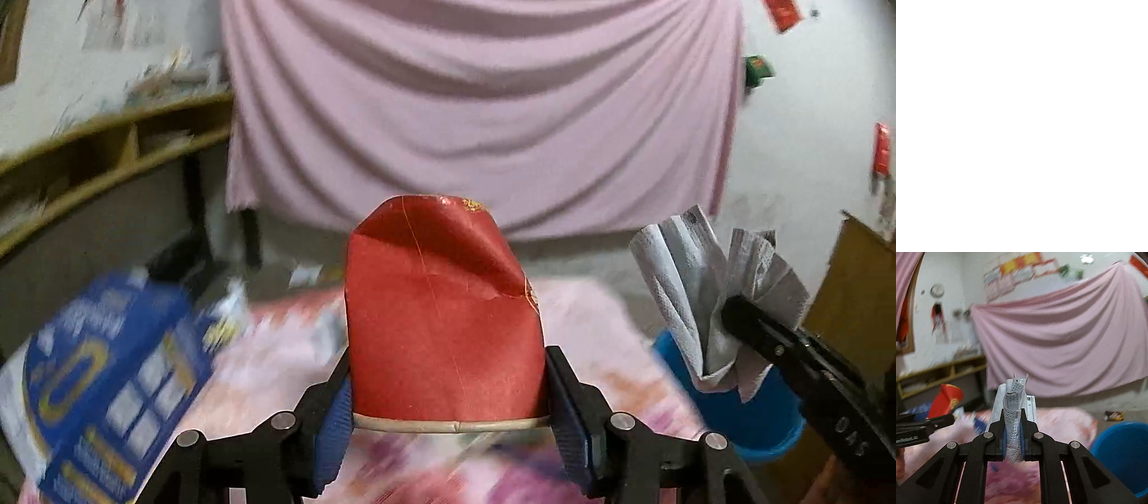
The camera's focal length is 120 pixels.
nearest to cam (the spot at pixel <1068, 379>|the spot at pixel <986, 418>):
The spot at pixel <986, 418>
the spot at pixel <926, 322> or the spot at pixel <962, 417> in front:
The spot at pixel <962, 417>
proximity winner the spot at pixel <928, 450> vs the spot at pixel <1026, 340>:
The spot at pixel <928, 450>
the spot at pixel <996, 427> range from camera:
8.7 cm
